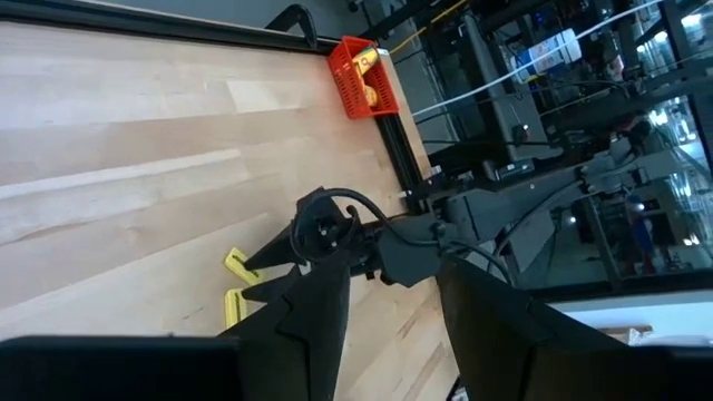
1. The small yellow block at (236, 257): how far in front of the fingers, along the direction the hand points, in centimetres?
29.5 centimeters
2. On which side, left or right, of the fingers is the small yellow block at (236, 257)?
left
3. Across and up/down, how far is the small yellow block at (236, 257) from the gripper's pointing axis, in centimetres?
left: 16.2 centimeters and down: 15.7 centimeters
